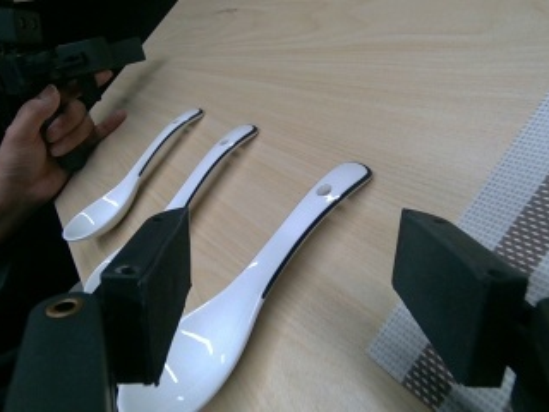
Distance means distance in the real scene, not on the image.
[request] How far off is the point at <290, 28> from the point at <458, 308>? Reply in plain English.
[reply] The direct distance between the point at <458, 308> and the point at <290, 28> works out to 24.4 cm.
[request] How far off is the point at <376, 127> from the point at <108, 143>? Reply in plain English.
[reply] The direct distance between the point at <108, 143> and the point at <376, 127> works out to 29.8 cm.
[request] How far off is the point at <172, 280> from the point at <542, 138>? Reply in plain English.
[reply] The direct distance between the point at <542, 138> and the point at <172, 280> works out to 12.3 cm.
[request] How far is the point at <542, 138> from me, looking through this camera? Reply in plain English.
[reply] In camera coordinates, the point at <542, 138> has a depth of 12.3 cm.
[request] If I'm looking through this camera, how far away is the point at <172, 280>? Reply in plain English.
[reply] The distance between the lens and the point at <172, 280> is 8.4 cm.
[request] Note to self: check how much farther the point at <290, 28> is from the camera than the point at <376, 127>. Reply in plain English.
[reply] The range offset of the point at <290, 28> beyond the point at <376, 127> is 9.8 cm.
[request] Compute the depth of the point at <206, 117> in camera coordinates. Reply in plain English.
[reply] In this image, the depth of the point at <206, 117> is roughly 27.4 cm.
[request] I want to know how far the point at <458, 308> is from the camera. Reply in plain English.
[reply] In camera coordinates, the point at <458, 308> has a depth of 7.3 cm.
